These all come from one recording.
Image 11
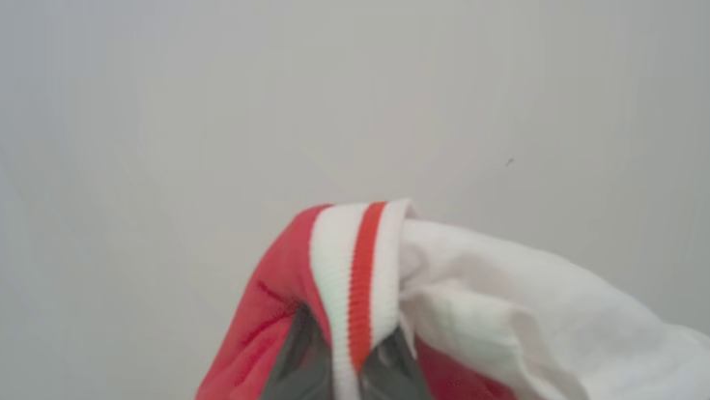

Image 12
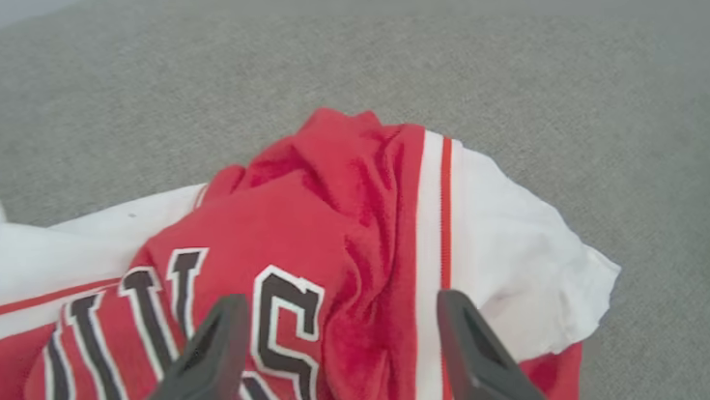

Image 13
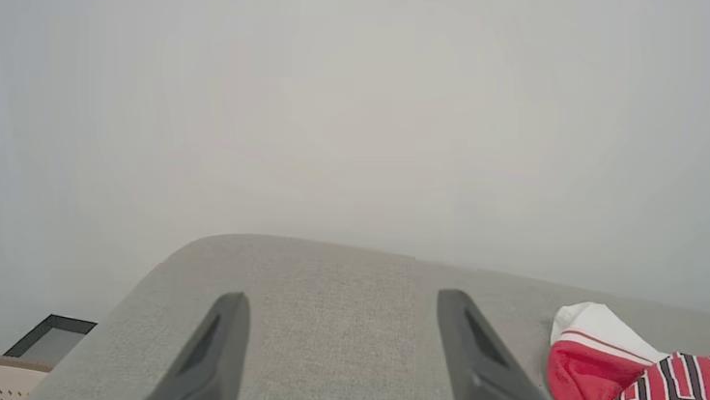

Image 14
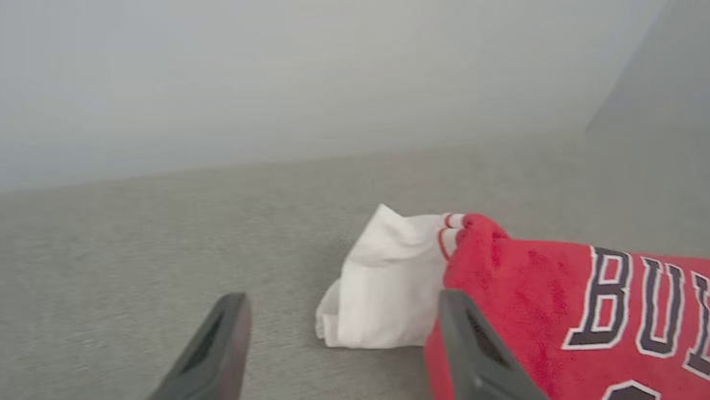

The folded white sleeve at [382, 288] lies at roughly 26 centimeters from the camera.
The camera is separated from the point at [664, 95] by 87 centimeters.
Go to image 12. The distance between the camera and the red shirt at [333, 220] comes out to 16 centimeters.
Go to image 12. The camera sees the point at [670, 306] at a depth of 26 centimeters.
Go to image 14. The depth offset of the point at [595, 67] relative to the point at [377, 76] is 14 centimeters.
